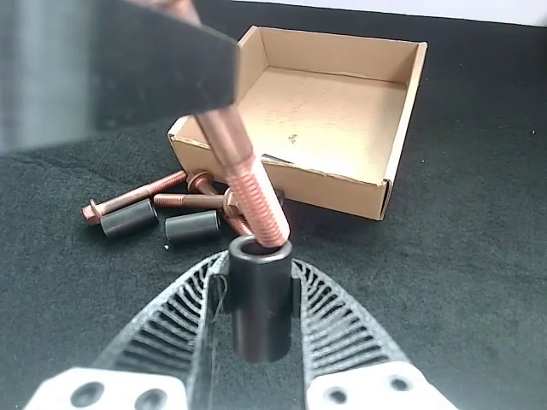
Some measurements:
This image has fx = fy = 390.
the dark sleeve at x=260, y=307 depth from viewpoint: 11.8 cm.
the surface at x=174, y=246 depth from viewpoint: 28.2 cm.
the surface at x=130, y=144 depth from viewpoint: 37.0 cm.
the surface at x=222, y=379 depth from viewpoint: 21.7 cm.
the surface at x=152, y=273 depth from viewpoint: 26.9 cm.
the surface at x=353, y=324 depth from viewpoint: 9.6 cm.
